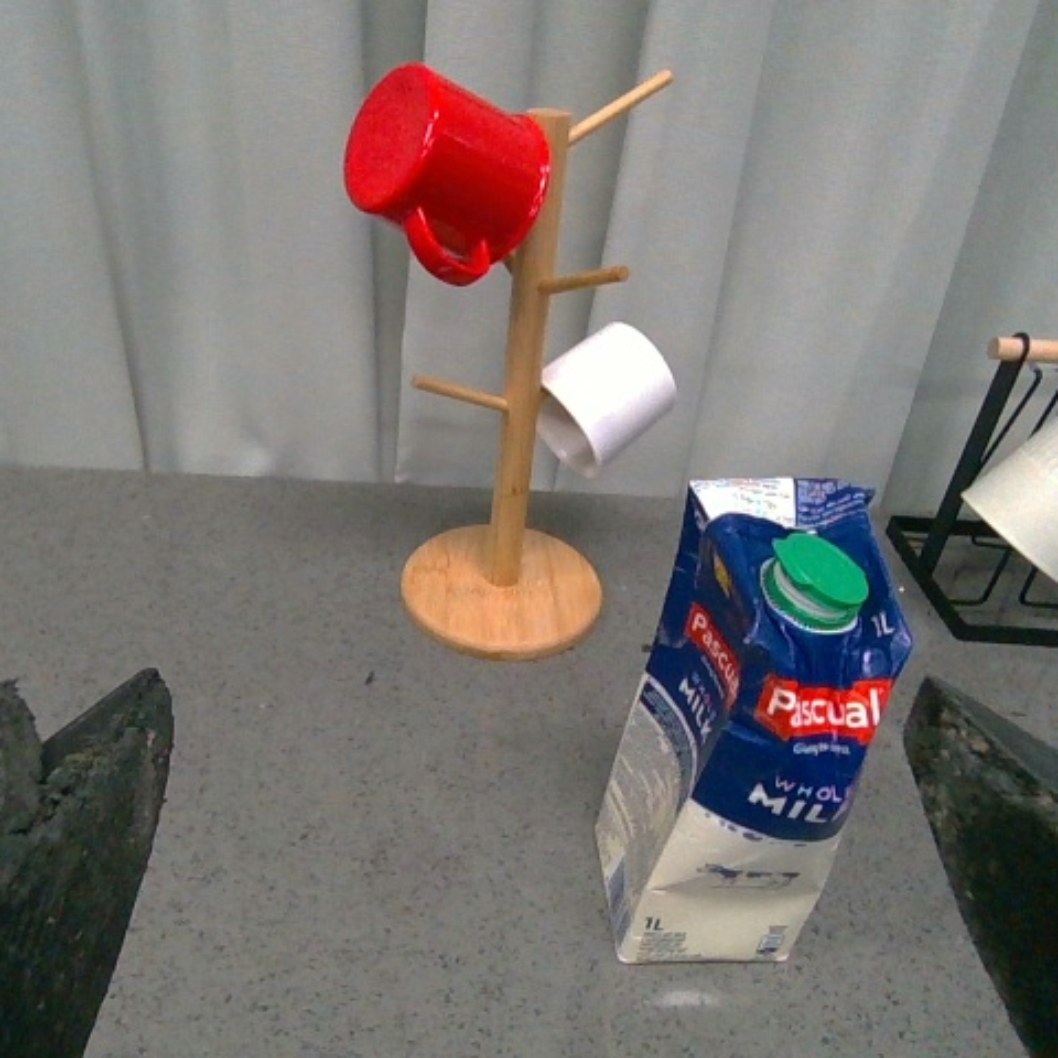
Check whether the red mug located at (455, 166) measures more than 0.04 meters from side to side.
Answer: yes
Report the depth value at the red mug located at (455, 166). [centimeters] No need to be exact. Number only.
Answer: 38
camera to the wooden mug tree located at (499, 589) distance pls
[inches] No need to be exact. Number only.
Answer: 22
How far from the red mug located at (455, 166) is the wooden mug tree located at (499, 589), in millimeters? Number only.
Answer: 275
